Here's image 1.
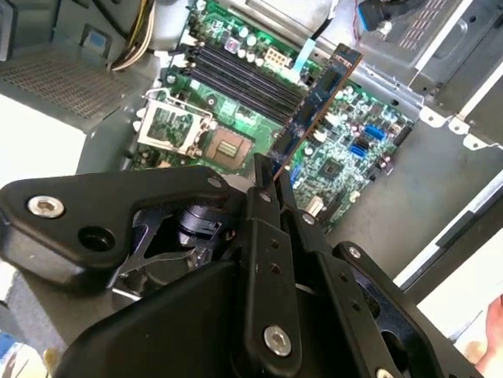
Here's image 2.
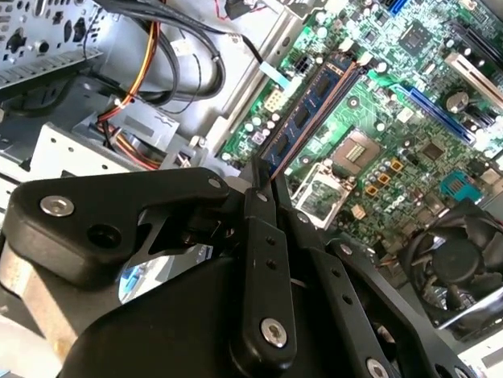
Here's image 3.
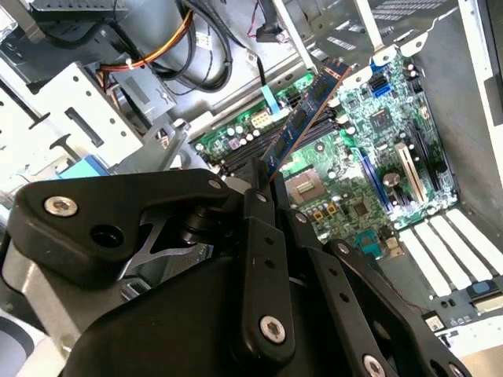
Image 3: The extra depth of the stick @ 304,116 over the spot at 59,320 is 3 inches.
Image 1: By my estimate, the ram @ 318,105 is 6 inches from the camera.
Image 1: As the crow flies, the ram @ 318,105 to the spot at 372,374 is 4 inches.
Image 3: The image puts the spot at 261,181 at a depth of 5 inches.
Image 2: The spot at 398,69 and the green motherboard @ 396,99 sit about 1 inch from each other.
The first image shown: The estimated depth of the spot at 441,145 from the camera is 12 inches.
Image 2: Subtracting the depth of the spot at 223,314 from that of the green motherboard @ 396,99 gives 9 inches.
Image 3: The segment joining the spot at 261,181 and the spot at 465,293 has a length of 12 inches.
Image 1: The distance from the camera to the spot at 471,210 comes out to 9 inches.
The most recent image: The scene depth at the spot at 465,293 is 12 inches.
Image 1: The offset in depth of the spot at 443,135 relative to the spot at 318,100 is 6 inches.
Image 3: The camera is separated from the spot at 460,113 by 11 inches.
